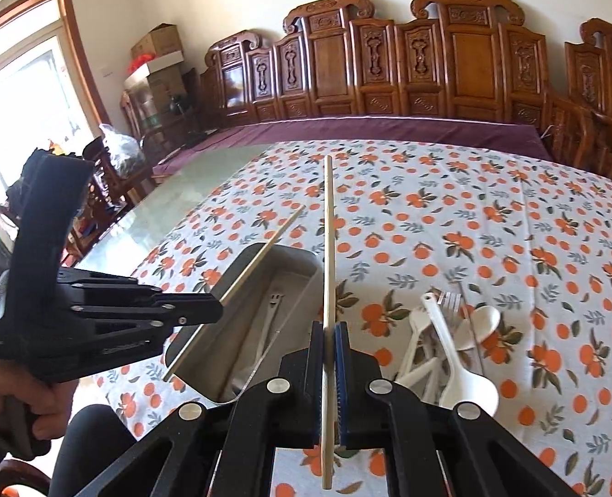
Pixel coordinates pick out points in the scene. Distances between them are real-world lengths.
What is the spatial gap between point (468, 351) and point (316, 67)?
1490 mm

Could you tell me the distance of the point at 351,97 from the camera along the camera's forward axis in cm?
126.5

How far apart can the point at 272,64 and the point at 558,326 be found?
1.729 meters

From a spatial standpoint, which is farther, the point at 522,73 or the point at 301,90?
the point at 301,90

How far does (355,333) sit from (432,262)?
0.476 ft

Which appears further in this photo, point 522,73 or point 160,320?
point 522,73

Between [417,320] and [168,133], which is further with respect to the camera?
[168,133]

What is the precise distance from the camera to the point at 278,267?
0.405 meters

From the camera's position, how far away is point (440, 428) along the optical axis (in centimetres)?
6.0

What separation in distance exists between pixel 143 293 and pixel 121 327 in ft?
0.205

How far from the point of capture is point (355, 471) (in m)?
0.192

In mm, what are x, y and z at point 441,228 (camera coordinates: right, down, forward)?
(204, -32, 394)

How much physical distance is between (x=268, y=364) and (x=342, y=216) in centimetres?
29.2

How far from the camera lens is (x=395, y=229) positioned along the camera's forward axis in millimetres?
418

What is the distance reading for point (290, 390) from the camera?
0.075 meters

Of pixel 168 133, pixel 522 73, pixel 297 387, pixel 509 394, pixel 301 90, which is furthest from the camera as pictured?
pixel 168 133

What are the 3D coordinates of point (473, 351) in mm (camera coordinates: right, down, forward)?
(175, 108, 245)

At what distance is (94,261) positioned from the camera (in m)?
0.646

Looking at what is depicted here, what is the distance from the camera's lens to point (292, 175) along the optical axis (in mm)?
646

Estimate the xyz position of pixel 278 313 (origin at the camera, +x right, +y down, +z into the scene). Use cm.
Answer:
(-3.6, 8.3, 35.3)

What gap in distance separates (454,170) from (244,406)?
0.584 m

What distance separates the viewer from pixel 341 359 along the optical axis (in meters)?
0.091

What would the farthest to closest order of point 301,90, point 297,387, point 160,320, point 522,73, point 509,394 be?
point 301,90
point 522,73
point 509,394
point 160,320
point 297,387
